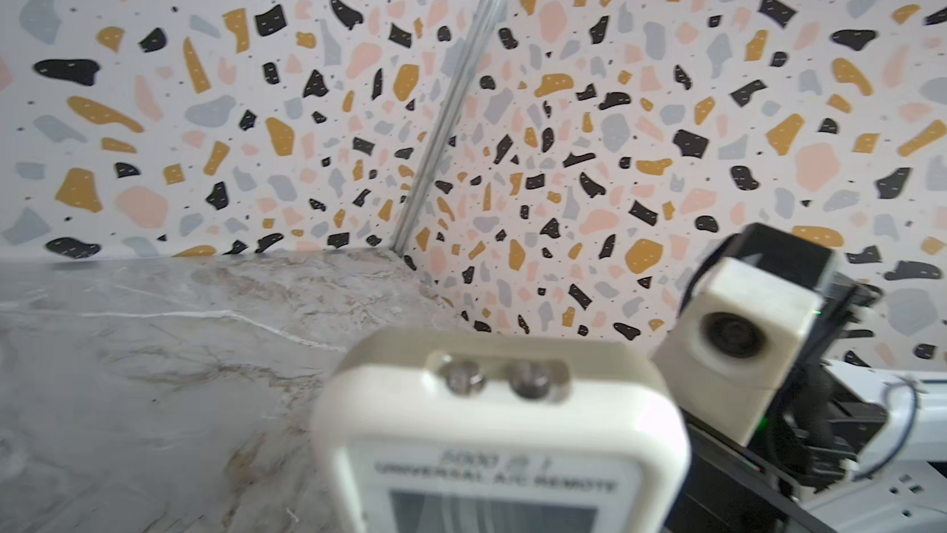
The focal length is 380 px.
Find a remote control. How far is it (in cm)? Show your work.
Pixel: (496, 427)
Edge pixels: (326, 482), (682, 482)
Apparent size = 682 - 326 = 356 px
Physical size ≈ 4.8 cm
Distance = focal length × physical size / apparent size = 380 × 4.8 / 356 = 5.1 cm
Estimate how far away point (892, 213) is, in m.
0.543
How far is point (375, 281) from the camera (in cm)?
77.2
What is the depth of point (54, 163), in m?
0.433
